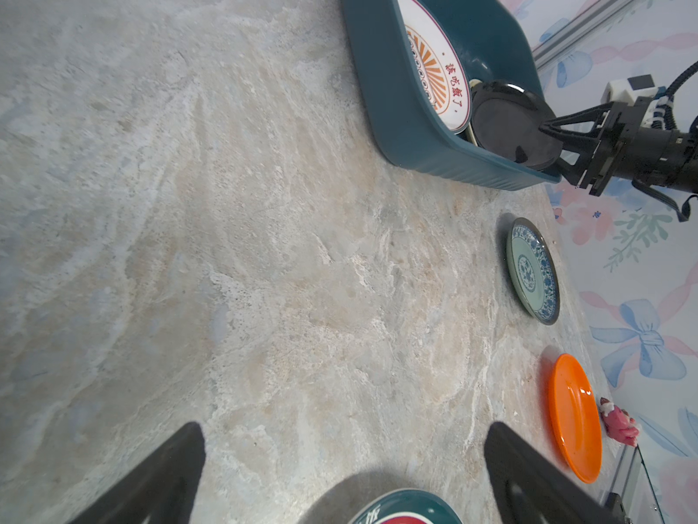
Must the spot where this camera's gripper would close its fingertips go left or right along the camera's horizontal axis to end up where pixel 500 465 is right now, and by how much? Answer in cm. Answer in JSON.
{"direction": "right", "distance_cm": 4.4}

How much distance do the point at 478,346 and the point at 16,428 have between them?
13.55 inches

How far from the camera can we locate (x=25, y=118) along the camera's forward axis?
0.138 metres

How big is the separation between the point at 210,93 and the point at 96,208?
0.331 ft

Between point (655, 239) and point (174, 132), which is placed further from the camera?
point (655, 239)

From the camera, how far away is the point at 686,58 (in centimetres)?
49.7

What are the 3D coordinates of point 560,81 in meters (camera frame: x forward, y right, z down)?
(0.627, 0.449, -0.358)

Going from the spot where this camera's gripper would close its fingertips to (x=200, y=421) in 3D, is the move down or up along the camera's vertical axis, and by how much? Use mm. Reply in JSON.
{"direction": "down", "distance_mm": 25}

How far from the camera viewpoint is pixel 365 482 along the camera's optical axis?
0.199 m

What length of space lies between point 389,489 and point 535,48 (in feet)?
2.631

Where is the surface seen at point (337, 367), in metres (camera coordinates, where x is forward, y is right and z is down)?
(0.206, -0.008, 0.070)

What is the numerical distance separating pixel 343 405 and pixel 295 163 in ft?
0.561

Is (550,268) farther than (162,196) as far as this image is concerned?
Yes

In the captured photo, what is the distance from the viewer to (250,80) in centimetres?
22.0

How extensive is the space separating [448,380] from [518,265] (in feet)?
0.777

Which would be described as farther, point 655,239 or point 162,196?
point 655,239

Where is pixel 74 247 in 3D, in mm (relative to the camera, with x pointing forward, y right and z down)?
(137, -128, -6)

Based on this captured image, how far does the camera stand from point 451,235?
34.1cm

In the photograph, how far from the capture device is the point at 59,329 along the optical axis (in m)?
0.127

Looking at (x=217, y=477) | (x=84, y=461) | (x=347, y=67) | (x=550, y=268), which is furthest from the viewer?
(x=550, y=268)

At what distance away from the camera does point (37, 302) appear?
0.125 metres

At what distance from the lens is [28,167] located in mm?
134

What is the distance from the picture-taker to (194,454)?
3.46 inches

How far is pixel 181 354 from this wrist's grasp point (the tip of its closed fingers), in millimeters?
105

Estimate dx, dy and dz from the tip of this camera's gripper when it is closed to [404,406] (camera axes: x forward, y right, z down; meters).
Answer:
(0.141, 0.045, 0.058)

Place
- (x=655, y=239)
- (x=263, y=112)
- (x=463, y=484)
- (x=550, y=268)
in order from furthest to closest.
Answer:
(x=655, y=239) → (x=550, y=268) → (x=463, y=484) → (x=263, y=112)

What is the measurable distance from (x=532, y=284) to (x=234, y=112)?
1.469 ft
